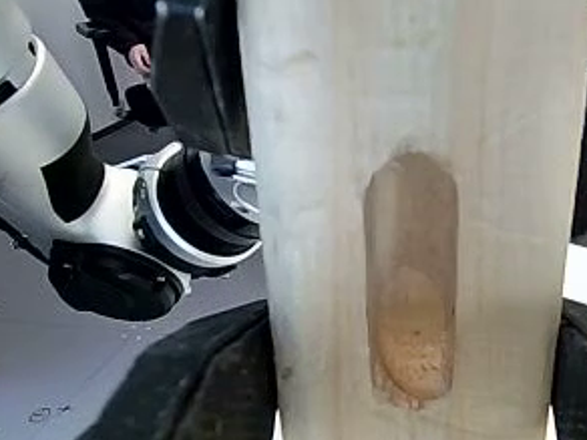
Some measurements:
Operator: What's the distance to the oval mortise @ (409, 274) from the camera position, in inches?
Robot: approximately 3.0 in
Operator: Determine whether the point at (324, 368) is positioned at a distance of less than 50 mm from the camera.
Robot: nope
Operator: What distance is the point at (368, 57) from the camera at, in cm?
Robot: approximately 7.1 cm
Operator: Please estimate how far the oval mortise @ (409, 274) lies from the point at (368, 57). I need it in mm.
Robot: approximately 27 mm
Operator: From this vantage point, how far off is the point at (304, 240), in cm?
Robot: approximately 8.0 cm
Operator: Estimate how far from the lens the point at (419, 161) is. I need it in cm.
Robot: approximately 7.3 cm
